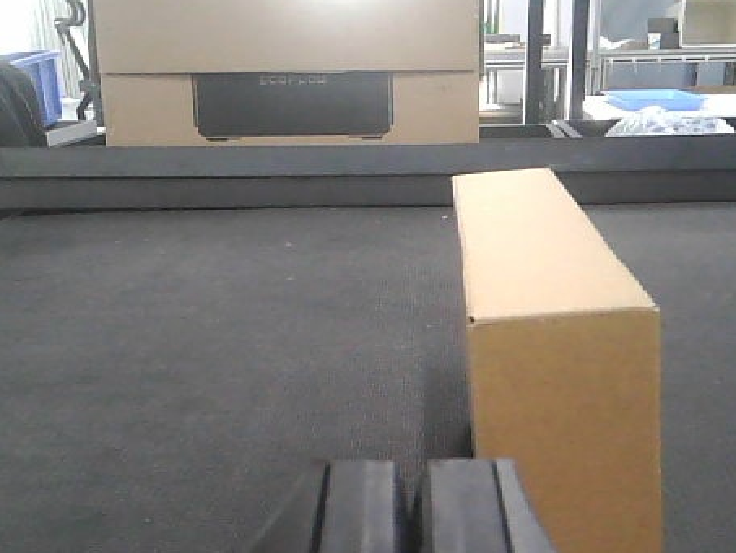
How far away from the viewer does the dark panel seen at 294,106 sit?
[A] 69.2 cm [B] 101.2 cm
[B]
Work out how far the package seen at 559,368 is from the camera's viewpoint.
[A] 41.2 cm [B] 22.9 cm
[B]
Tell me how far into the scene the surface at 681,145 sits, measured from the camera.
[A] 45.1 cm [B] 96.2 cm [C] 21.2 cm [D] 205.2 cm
[B]
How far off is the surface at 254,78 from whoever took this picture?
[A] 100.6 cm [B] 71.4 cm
[A]
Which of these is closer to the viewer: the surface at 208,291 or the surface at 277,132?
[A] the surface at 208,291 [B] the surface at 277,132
[A]
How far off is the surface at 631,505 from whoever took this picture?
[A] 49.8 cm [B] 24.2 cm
[B]
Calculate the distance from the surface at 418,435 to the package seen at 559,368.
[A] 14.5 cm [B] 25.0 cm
[B]
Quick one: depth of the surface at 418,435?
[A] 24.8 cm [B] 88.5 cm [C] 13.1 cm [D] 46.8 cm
[D]
